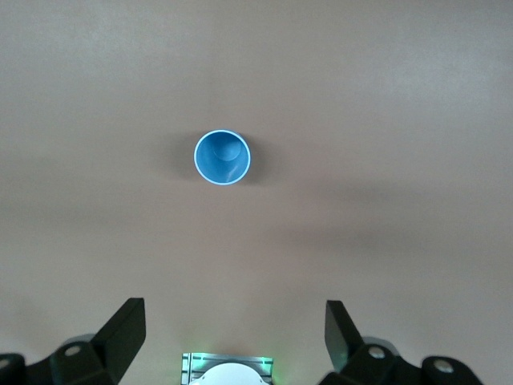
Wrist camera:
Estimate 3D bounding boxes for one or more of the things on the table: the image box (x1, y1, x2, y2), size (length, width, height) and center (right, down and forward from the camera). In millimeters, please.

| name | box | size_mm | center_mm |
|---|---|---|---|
| blue cup | [194, 129, 251, 185] | [83, 72, 76] | [-53, -59, 499] |

